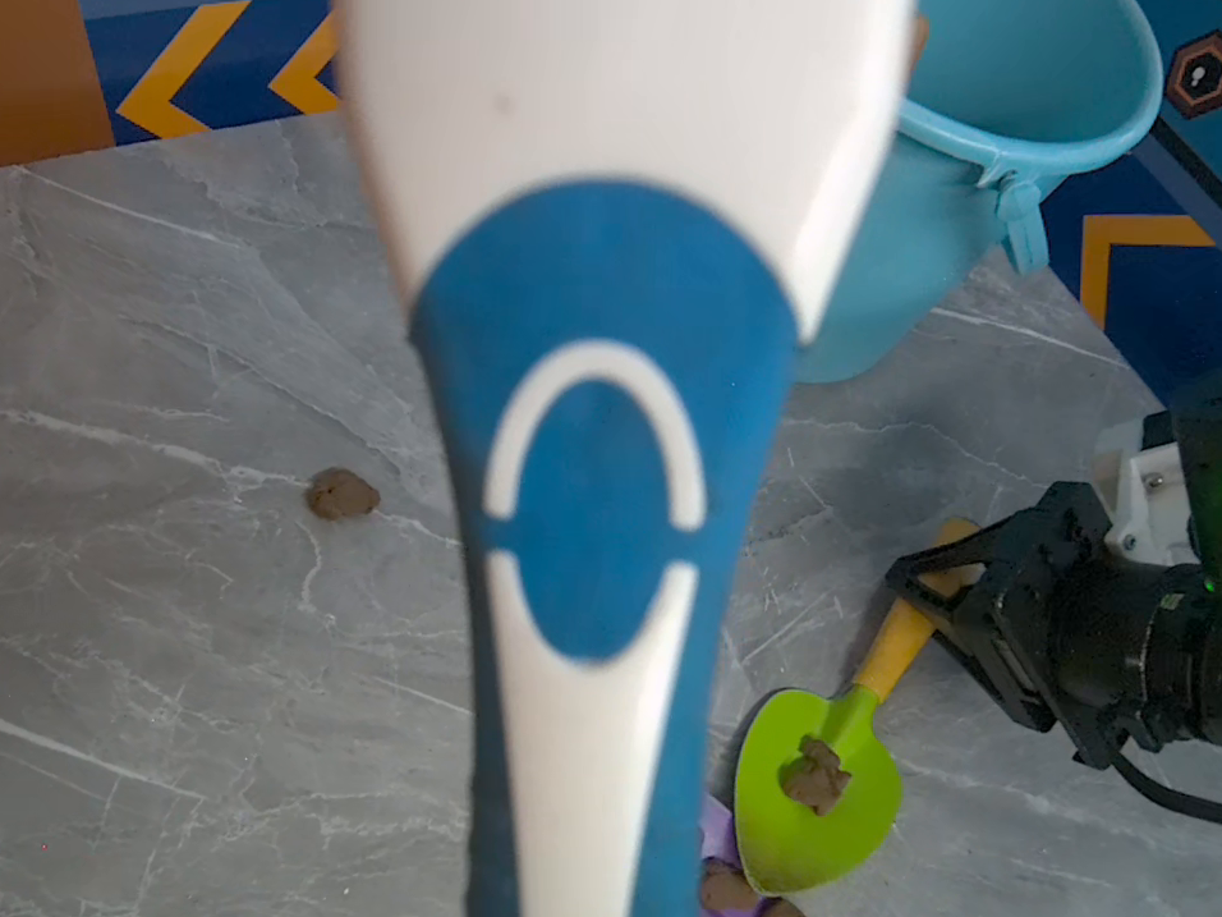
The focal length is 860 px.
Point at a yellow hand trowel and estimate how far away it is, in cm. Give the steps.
Location: (811, 750)
Opposite edges: (748, 730), (891, 757)
Span in the image = √((891 - 748)² + (757 - 730)²) = 146 px
Actual span ≈ 6.8 cm
Depth = focal length · actual span / span in the image = 860 · 6.8 / 146 = 40.1 cm
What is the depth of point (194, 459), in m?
0.391
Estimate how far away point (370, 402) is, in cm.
42.5
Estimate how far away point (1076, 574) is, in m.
0.338
